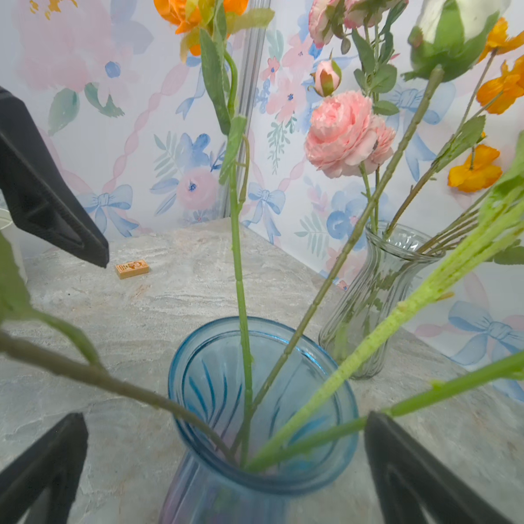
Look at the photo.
What direction, left or right, puts the gripper in line with the flower stem at x=436, y=77? right
In the wrist image, what vertical offset does the flower stem at x=436, y=77 have from the end effector's pointing axis? up by 10.3cm
how far in front of the tool tip is the flower stem at x=436, y=77, along the approach 16.3cm
